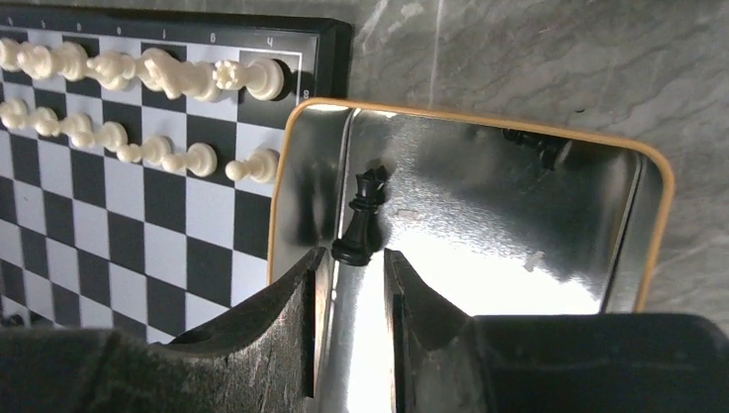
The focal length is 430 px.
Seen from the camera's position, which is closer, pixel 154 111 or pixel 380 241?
pixel 380 241

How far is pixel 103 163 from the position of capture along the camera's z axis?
24.5cm

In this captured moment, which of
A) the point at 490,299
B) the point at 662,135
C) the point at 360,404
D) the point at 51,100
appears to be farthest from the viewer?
the point at 51,100

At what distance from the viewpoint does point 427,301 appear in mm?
98

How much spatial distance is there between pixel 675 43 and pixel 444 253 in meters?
0.109

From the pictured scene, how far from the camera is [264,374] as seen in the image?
0.230 ft

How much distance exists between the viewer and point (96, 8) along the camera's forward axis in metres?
0.227

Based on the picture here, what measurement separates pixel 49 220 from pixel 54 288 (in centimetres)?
4.9

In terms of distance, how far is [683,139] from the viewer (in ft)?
0.461

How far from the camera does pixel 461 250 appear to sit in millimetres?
178

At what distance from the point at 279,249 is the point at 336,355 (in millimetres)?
79

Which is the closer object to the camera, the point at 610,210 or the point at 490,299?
the point at 610,210

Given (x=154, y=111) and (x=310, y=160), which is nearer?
(x=310, y=160)

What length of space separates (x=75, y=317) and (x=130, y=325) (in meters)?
0.056

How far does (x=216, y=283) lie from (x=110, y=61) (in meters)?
0.114

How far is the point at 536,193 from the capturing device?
161 mm

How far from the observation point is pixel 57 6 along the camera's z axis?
24.1cm

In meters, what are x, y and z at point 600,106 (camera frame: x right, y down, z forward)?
(0.084, -0.035, 0.149)

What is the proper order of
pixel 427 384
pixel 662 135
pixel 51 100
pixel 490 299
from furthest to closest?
pixel 51 100, pixel 490 299, pixel 662 135, pixel 427 384

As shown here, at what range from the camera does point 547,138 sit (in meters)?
0.143

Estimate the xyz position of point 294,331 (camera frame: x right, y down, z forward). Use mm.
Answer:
(-16, 28, 95)

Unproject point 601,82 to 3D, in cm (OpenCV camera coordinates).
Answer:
(8.3, -4.3, 14.8)

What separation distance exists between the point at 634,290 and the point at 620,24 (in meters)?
0.093
